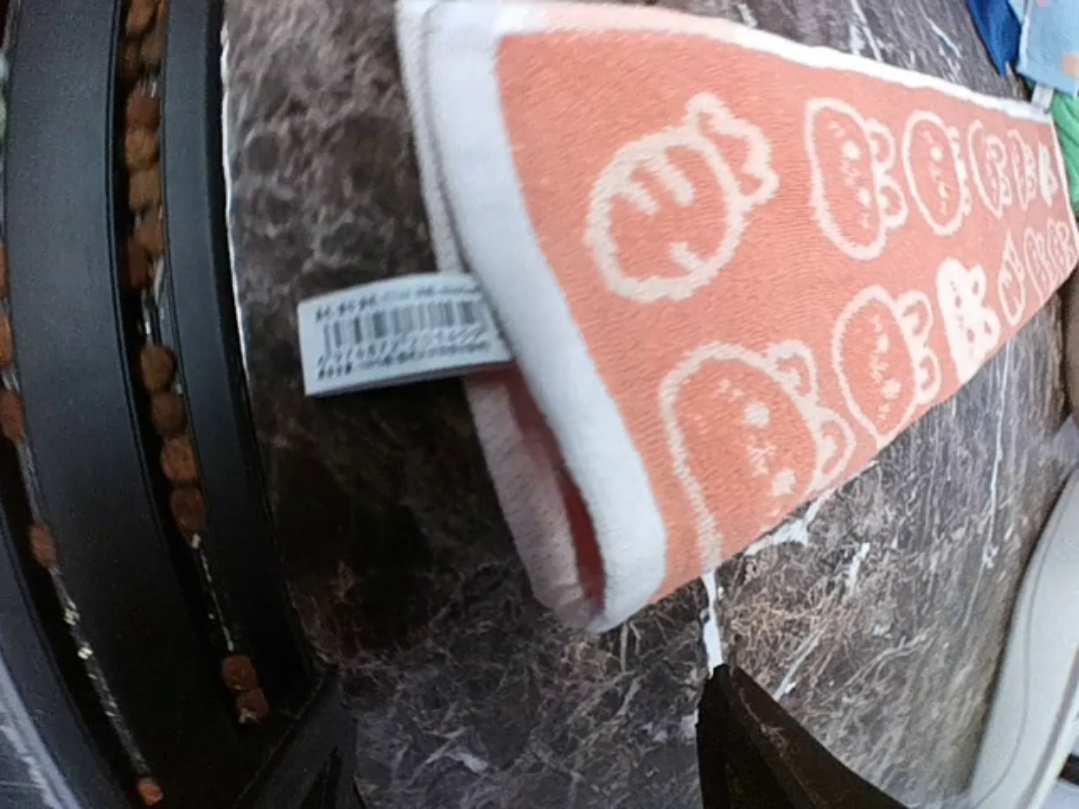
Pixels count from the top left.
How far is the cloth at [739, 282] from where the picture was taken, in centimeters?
11.5 cm

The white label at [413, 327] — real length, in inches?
1.2 in

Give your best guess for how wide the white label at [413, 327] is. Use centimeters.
1.6 cm

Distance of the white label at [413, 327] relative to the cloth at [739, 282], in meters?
0.070 m

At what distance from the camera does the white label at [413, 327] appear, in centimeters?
8.5 cm

